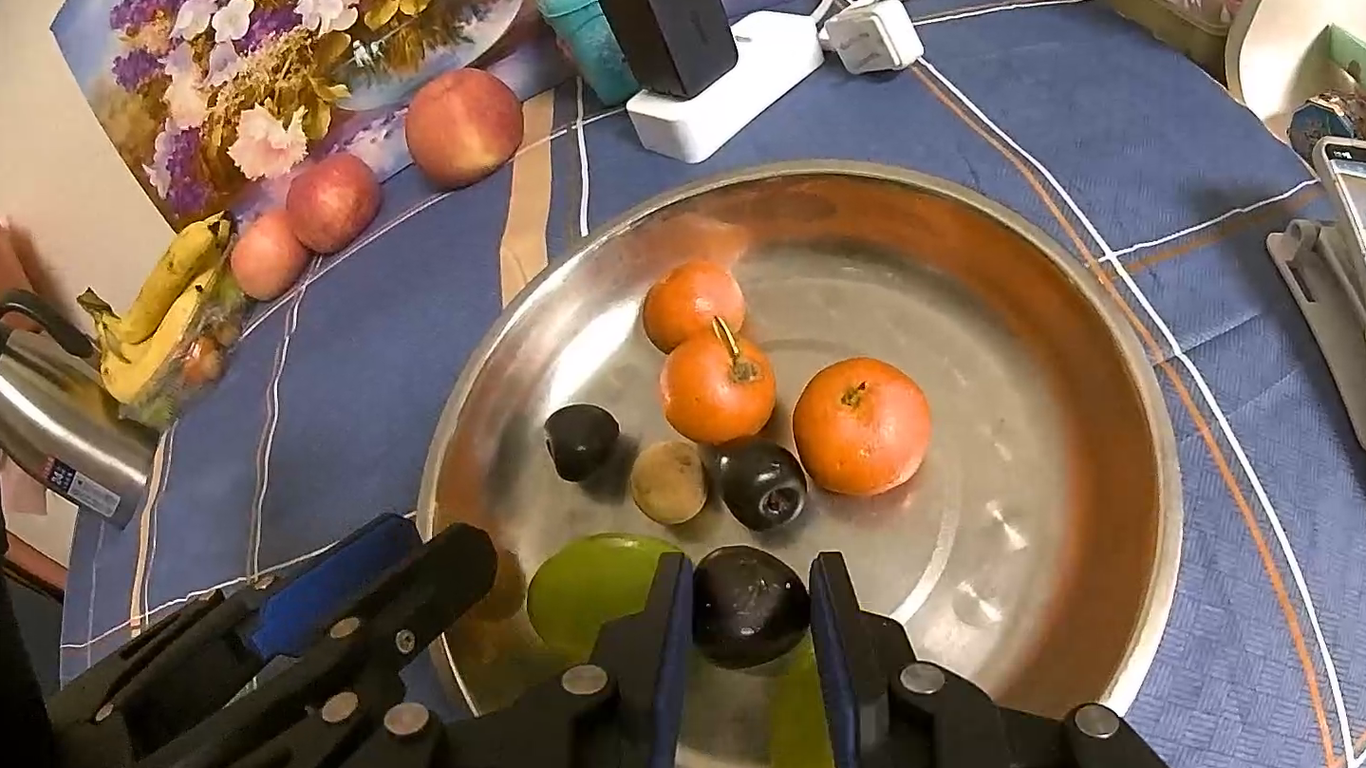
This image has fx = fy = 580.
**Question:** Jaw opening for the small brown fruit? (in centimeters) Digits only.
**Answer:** 2.4

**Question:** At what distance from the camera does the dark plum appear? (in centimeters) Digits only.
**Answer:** 11.5

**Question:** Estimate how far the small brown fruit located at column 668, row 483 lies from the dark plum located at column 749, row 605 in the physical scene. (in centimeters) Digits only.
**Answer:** 6.4

